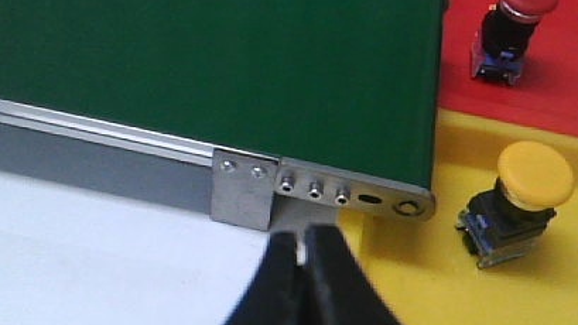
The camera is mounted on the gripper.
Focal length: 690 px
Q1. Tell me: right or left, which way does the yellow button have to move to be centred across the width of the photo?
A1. left

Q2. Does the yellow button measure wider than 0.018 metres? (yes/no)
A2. yes

